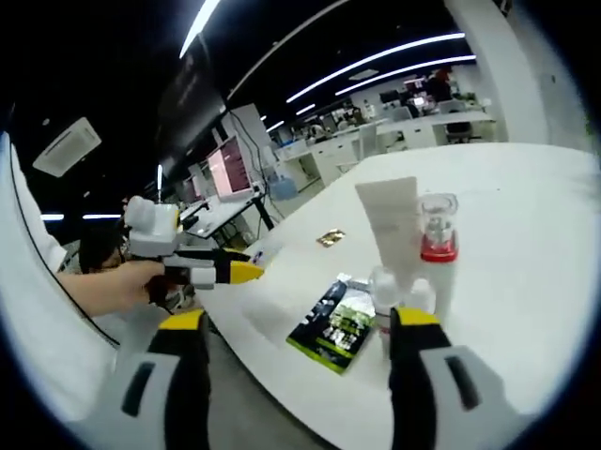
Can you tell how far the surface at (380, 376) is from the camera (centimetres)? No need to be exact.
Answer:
16
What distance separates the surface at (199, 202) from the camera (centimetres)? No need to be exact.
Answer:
143
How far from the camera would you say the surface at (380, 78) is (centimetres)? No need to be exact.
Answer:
387
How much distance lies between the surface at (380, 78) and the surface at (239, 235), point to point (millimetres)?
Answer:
5242
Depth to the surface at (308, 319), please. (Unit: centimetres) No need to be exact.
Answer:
29
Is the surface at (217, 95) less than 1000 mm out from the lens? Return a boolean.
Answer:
True
